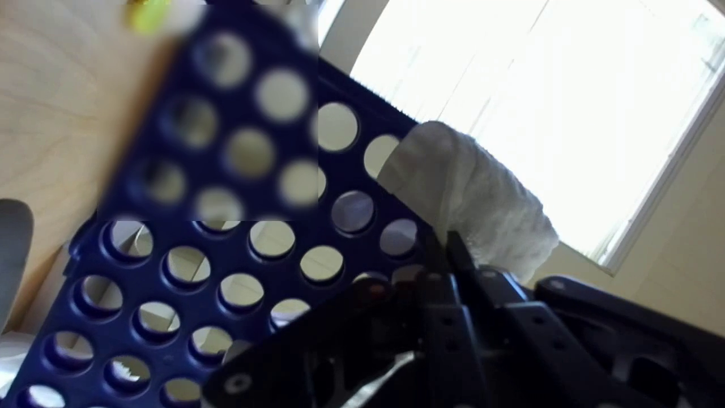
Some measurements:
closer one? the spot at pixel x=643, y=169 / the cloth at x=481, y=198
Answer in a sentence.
Weighing the spot at pixel x=643, y=169 against the cloth at x=481, y=198 for camera distance, the nearer is the cloth at x=481, y=198.
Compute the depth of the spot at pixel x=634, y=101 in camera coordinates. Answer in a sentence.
The camera sees the spot at pixel x=634, y=101 at a depth of 67.1 inches.
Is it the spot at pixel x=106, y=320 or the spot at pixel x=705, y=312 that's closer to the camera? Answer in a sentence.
Depth-wise, of the spot at pixel x=106, y=320 and the spot at pixel x=705, y=312, the nearer is the spot at pixel x=106, y=320.
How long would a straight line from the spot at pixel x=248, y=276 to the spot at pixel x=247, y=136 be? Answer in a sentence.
The estimated distance from the spot at pixel x=247, y=136 to the spot at pixel x=248, y=276 is 3.1 inches.
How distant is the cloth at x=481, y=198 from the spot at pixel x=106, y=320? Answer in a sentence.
The segment joining the spot at pixel x=106, y=320 and the cloth at x=481, y=198 has a length of 7.8 inches.
